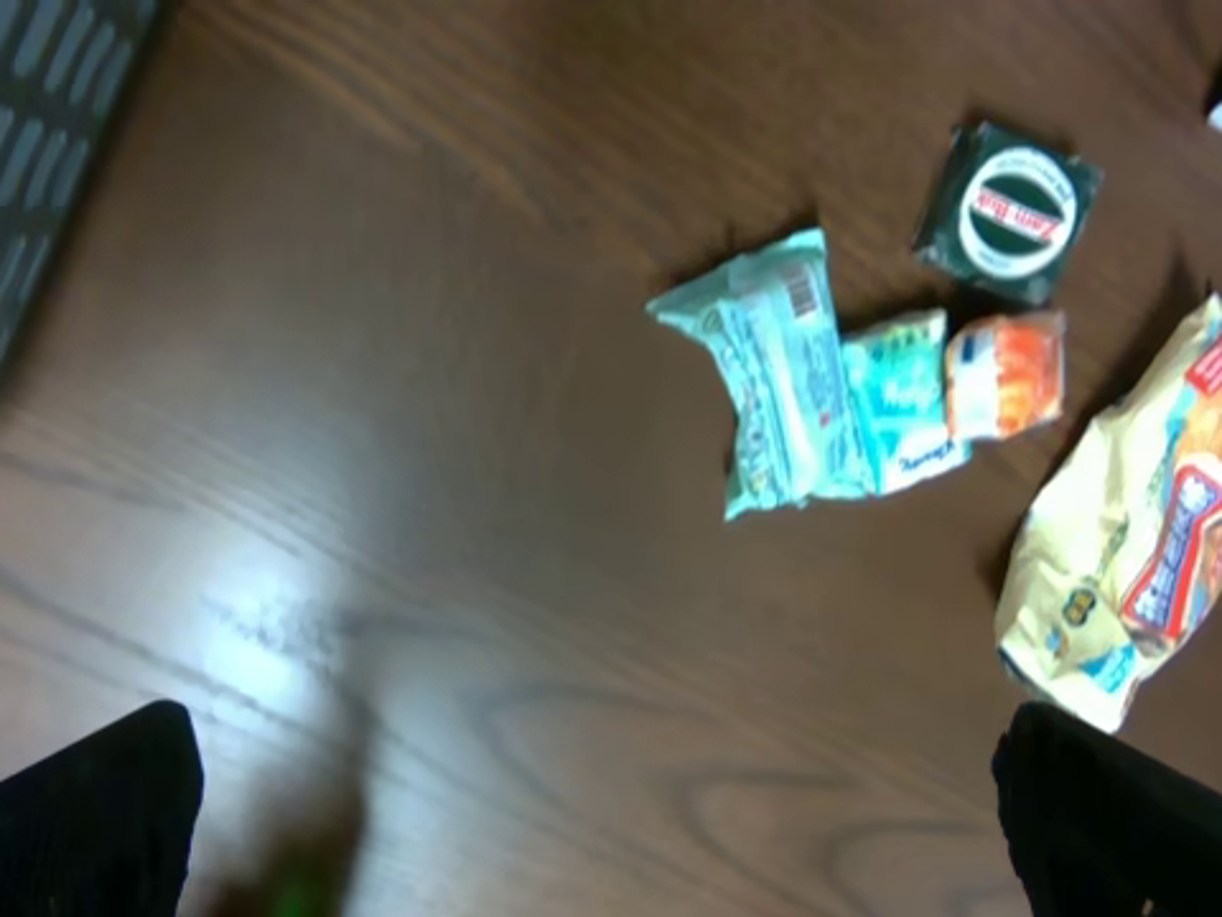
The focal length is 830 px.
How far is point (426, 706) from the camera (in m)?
0.39
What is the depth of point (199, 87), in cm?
32.5
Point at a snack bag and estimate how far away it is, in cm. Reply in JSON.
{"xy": [1149, 520], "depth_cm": 39.4}
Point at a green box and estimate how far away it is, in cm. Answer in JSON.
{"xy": [1009, 207], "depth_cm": 36.7}
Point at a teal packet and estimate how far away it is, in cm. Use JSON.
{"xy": [785, 403], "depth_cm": 35.9}
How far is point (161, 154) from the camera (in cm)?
32.7
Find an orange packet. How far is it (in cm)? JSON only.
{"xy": [1004, 375], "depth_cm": 35.4}
